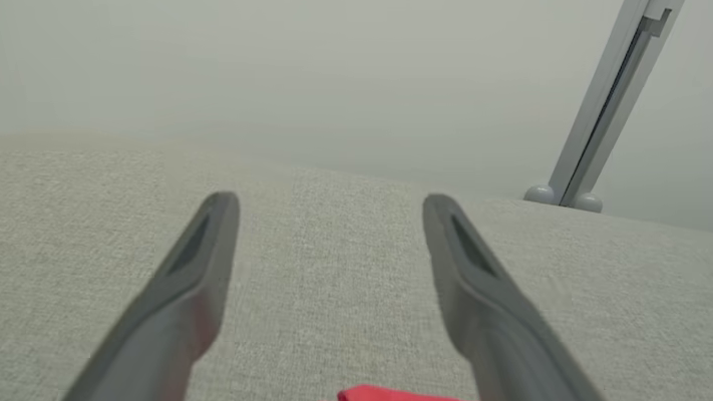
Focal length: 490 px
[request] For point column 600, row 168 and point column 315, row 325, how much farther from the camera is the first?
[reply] 0.47 metres.
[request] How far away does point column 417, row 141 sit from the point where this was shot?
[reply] 0.71 metres.
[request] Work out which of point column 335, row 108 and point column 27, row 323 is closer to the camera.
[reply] Point column 27, row 323.
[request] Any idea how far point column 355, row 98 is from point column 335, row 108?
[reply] 0.03 metres.
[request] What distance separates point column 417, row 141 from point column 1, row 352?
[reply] 0.58 metres.
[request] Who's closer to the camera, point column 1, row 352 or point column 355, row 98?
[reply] Point column 1, row 352.
